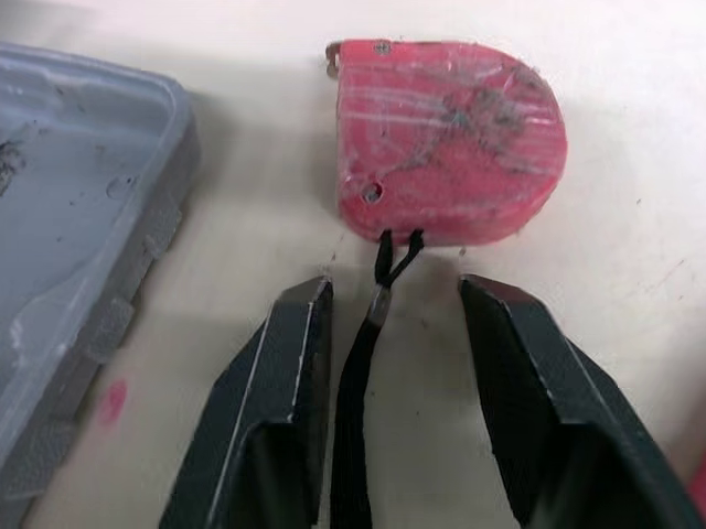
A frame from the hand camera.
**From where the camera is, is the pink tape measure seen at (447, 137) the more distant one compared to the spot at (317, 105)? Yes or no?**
No.

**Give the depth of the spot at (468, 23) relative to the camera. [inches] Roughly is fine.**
Approx. 6 inches.

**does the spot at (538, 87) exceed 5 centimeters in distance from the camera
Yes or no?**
Yes.

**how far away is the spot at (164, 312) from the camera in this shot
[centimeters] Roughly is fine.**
Approx. 10 centimeters.

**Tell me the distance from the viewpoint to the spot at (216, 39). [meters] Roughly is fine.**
Approx. 0.14 meters.

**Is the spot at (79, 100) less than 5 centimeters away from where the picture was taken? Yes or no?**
No.

